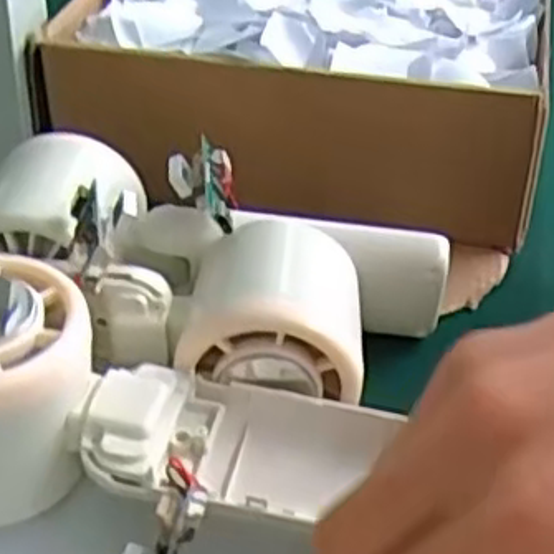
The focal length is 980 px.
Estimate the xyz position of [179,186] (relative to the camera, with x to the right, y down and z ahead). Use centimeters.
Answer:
(-3.2, -3.0, 32.2)

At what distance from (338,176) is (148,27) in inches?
3.77

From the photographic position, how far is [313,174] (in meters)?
0.381

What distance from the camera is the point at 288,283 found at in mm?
324

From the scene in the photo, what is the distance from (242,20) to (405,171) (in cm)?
9.1

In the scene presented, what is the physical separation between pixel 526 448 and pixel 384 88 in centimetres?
20.8

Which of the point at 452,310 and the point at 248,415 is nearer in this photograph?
the point at 248,415

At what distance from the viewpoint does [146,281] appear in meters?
0.308

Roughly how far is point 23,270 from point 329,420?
9.7 cm

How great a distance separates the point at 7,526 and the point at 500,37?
0.932 feet

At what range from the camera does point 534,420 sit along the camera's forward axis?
0.585 ft

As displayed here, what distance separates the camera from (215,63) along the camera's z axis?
36.8 centimetres

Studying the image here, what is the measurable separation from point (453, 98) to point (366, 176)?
0.155 ft

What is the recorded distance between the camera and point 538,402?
0.594ft

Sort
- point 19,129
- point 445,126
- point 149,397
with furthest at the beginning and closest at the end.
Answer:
point 19,129 → point 445,126 → point 149,397

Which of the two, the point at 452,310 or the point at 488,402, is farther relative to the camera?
the point at 452,310

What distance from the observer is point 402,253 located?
1.087 feet

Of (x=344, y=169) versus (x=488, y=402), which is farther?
(x=344, y=169)

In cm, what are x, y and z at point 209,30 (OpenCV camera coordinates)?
(-2.8, -10.0, 39.1)

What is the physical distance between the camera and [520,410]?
0.180 metres

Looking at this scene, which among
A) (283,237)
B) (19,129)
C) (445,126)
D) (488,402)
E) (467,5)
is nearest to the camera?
(488,402)

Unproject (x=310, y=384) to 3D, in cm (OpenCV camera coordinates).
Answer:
(1.0, 3.2, 29.1)

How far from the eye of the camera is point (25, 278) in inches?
10.86
